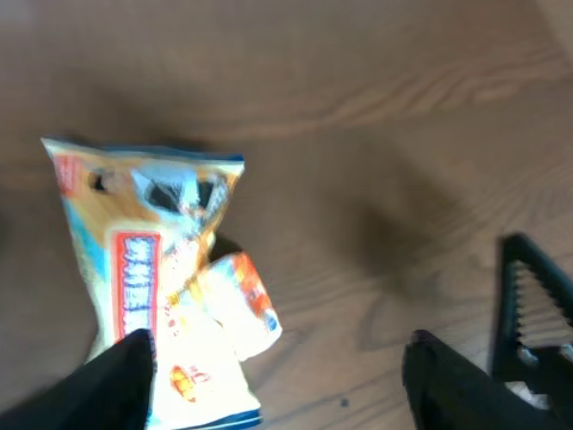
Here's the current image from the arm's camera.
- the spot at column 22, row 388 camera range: 25.7 cm.
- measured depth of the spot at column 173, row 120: 35.7 cm.
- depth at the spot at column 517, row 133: 54.3 cm.
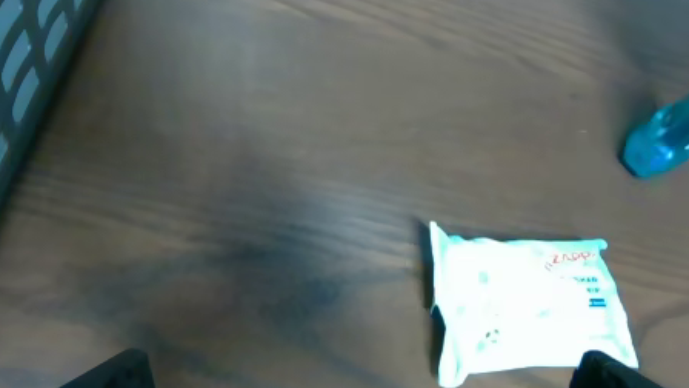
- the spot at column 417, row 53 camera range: 37.1 cm.
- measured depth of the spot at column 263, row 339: 25.0 cm.
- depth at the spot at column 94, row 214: 25.7 cm.
